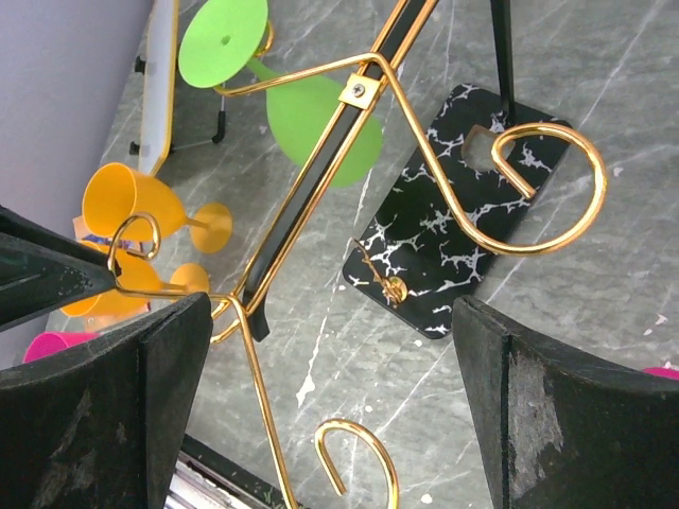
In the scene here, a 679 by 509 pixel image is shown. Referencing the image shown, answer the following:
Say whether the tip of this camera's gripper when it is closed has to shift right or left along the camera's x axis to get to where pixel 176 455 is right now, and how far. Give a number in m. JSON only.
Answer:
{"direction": "left", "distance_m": 0.045}

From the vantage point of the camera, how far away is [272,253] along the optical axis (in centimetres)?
22.4

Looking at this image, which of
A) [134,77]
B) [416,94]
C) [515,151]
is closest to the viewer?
[515,151]

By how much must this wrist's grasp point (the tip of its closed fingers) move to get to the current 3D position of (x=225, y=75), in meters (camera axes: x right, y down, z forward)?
(-0.072, -0.125, 0.105)

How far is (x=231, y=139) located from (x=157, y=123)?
11.3 cm

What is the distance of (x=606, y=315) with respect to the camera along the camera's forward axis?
0.40 metres

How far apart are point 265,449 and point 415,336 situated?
23.6 centimetres

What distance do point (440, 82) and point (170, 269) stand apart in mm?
456

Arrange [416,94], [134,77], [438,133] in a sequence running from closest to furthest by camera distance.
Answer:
[438,133], [416,94], [134,77]

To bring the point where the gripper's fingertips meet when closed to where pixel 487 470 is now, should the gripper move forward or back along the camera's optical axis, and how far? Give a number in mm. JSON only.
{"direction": "back", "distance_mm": 34}

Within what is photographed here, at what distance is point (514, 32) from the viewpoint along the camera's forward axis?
0.47 metres

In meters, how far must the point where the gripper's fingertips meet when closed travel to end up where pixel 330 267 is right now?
0.37

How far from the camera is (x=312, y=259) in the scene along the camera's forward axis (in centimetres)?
52.7

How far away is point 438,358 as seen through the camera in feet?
1.47

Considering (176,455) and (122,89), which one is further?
(122,89)

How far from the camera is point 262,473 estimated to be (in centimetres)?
50.8

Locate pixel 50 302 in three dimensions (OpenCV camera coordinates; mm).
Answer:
(-186, 32, 258)

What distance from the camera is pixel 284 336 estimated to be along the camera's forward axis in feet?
1.72

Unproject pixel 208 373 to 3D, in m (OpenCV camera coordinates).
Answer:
(-0.188, 0.166, 0.563)

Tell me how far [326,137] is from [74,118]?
0.69 metres

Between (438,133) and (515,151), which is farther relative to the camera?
(438,133)

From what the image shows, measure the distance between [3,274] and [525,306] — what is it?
1.400 ft

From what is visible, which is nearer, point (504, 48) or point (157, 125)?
point (504, 48)

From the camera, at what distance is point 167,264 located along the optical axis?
62.2cm

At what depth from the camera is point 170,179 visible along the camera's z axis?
2.120ft

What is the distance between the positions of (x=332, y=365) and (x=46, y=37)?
26.18 inches

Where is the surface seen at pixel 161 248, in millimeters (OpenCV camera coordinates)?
(-282, -4, 631)
